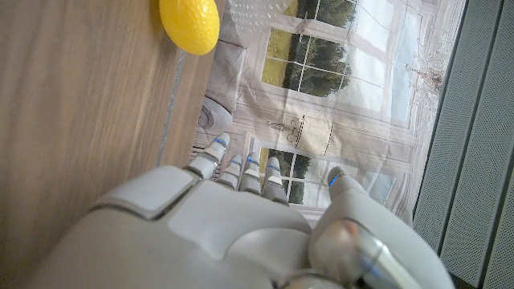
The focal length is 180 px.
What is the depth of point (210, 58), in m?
0.48
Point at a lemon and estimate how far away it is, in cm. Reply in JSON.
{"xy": [189, 17], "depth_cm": 16.8}
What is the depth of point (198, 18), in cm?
17.1
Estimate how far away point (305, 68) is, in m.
0.55
